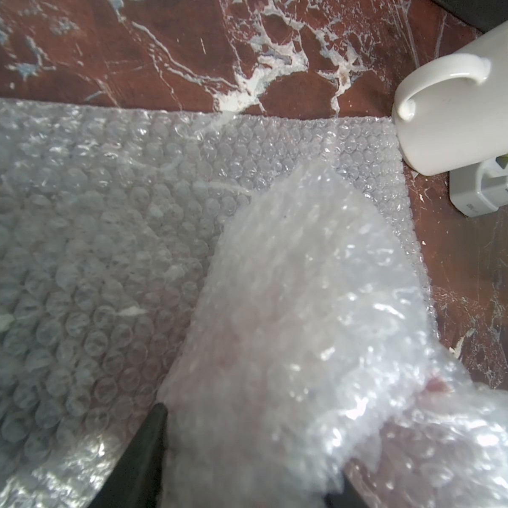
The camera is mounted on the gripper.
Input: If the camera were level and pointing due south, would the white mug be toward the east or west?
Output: west
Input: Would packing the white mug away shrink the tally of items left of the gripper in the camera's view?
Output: no
